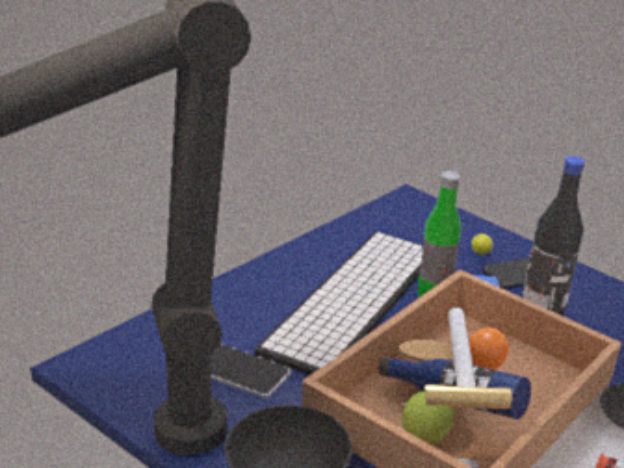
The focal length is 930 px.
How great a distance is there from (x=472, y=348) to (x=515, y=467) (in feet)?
0.728

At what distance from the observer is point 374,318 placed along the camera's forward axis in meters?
1.518

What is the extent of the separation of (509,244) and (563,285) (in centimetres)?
30.3

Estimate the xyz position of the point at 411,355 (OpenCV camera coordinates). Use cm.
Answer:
(14.7, 17.9, 135.2)

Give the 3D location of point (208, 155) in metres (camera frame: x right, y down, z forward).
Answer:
(-0.111, -0.085, 1.057)

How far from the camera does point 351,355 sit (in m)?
1.331

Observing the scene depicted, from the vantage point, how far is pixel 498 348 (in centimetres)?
134.0

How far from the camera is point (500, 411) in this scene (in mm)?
1224

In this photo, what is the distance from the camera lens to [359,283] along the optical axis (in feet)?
5.257

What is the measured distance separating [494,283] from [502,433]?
1.108 ft

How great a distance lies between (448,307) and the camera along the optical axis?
1532 millimetres

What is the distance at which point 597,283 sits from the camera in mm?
1667

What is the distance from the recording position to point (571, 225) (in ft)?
4.693
